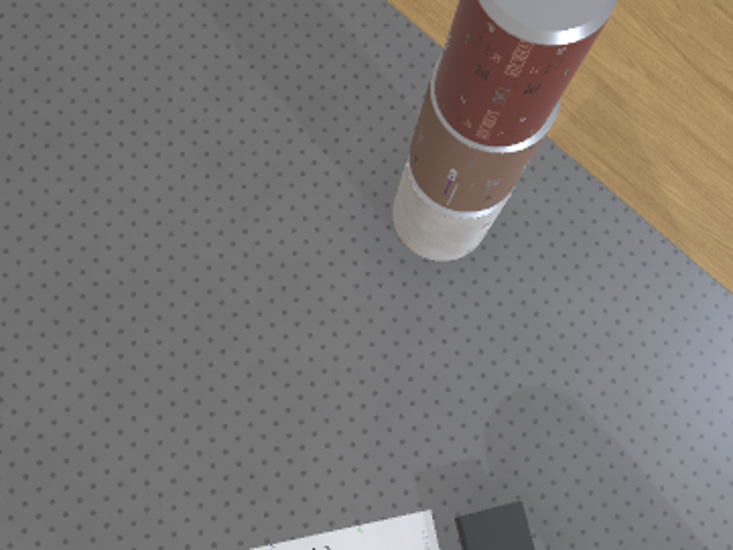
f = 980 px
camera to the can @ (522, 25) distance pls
41.3 cm
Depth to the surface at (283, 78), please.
77.1 cm
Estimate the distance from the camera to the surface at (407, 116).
77.0 cm
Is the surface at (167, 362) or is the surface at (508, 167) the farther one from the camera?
the surface at (167, 362)
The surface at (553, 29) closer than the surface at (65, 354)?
yes
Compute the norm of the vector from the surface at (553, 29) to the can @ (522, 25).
1.3 cm
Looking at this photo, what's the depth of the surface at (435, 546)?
68.6 cm
